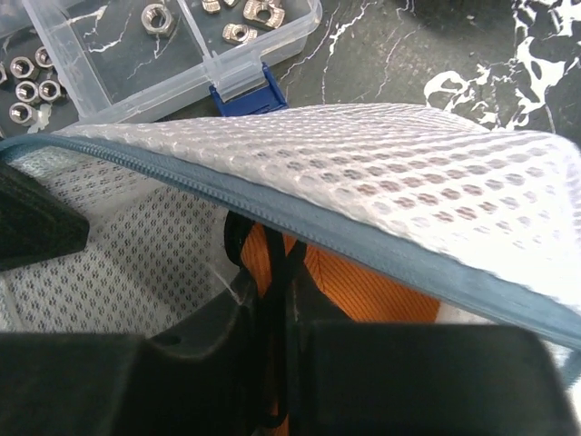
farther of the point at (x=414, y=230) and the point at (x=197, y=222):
The point at (x=197, y=222)
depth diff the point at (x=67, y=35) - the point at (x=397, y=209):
10.5 cm
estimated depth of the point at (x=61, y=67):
14.5 cm
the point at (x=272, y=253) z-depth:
12.0 cm
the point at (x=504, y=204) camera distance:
8.2 cm
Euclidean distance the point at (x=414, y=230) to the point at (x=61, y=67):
14.2 cm
